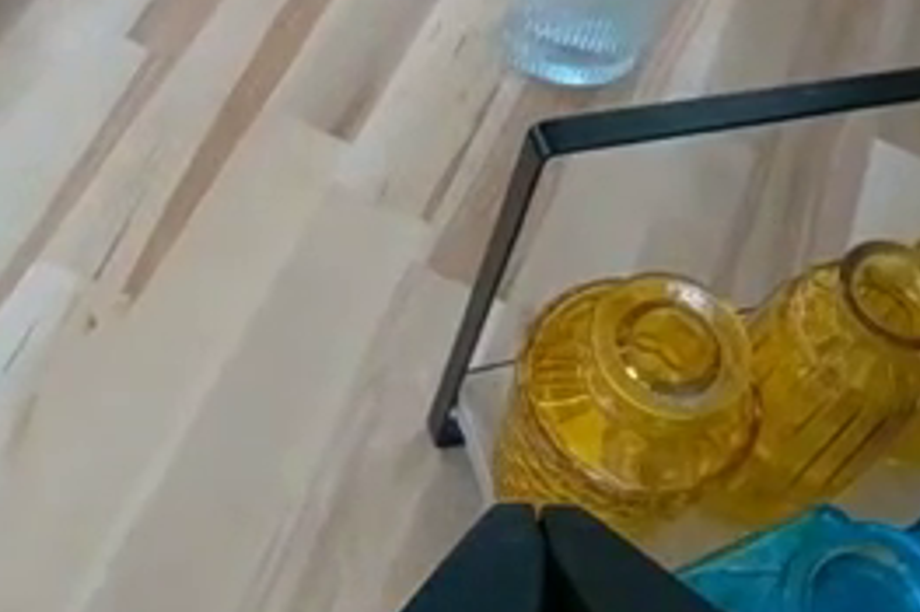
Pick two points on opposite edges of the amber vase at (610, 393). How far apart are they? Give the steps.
True span ≈ 6.8 cm
Edges: (520, 367), (751, 435)
Span in pixels = √((751 − 520)² + (435 − 367)²) = 241 px
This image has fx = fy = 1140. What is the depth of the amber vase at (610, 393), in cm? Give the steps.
Depth = focal length × true span / span in pixels = 1140 × 6.8 / 241 = 32.2 cm
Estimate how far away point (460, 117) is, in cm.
52.0
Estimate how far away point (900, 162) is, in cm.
55.2
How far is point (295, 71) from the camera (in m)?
0.52
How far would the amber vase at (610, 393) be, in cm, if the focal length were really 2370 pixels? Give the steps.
Depth = focal length × true span / span in pixels = 2370 × 6.8 / 241 = 66.9 cm
